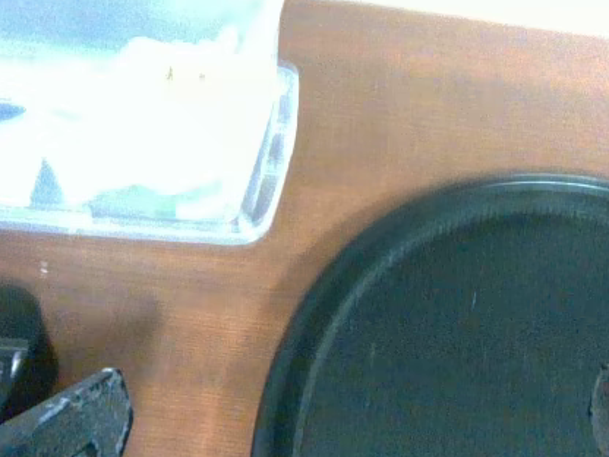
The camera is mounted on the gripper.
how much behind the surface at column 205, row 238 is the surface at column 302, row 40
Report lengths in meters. 0.173
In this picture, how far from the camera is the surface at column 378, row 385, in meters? 0.230
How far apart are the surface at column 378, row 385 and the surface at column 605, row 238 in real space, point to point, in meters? 0.190
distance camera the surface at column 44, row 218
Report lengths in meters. 0.297
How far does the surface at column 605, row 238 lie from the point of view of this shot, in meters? 0.294
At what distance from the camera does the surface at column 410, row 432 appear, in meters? 0.215
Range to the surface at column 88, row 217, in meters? 0.296
